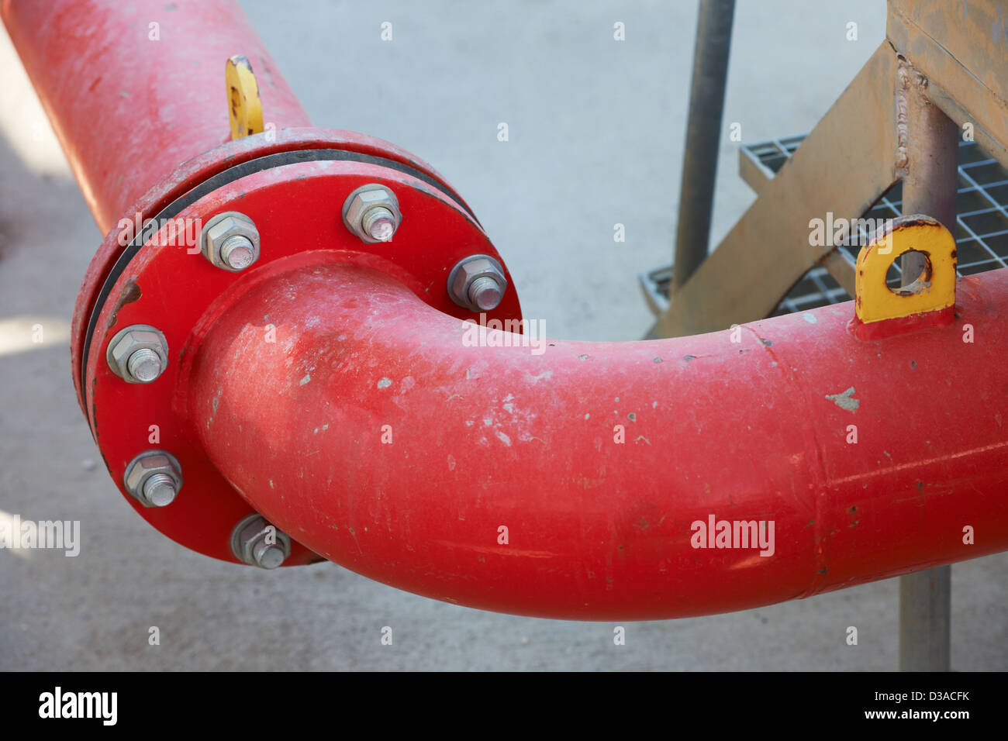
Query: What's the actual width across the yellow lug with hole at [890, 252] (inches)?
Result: 2.9 inches
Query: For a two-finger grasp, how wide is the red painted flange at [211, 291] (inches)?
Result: 11.0 inches
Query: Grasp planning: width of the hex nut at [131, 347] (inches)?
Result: 1.5 inches
